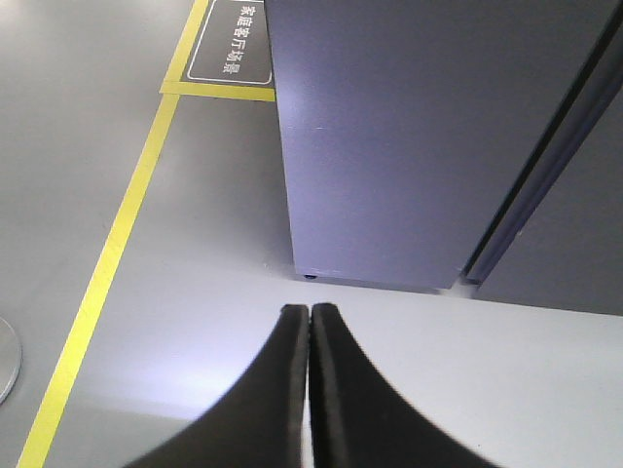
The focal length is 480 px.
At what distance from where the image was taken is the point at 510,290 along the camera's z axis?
3.275ft

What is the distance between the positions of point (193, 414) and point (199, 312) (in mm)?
218

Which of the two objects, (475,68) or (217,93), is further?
(217,93)

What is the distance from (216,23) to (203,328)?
1.028 m

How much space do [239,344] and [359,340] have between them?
264mm

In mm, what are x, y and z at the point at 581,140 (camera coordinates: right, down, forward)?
(349, -103, 632)

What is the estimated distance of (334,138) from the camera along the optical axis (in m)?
0.692

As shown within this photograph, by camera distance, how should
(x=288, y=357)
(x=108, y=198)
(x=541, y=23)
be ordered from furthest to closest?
(x=108, y=198) → (x=541, y=23) → (x=288, y=357)

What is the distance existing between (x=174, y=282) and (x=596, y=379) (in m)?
0.930

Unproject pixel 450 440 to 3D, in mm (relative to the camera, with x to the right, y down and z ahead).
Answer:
(18, 29, 65)

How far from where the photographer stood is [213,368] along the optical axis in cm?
104.2

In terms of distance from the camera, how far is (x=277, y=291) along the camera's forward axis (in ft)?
3.662

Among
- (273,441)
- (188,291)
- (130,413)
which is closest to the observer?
(273,441)

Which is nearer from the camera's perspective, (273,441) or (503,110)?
(273,441)

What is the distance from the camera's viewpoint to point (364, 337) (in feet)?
3.436

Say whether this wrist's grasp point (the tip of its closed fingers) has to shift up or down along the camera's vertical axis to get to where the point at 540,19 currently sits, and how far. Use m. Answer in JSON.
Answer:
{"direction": "up", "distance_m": 0.237}

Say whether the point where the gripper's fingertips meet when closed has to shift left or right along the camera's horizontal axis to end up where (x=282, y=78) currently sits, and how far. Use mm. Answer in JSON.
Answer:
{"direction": "left", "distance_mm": 40}

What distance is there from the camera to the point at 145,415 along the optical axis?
39.58 inches

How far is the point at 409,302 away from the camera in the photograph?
3.530ft

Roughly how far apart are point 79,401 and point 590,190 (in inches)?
41.41

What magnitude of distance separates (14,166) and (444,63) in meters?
1.270

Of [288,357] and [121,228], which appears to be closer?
[288,357]

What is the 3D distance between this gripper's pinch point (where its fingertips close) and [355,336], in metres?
0.960

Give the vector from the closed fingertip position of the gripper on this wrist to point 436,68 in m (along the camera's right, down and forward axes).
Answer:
(0.145, -0.208, 0.449)

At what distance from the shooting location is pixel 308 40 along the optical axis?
1.835 ft

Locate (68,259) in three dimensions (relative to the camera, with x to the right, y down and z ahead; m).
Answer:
(-0.607, 0.099, 1.192)

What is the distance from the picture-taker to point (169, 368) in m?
1.049
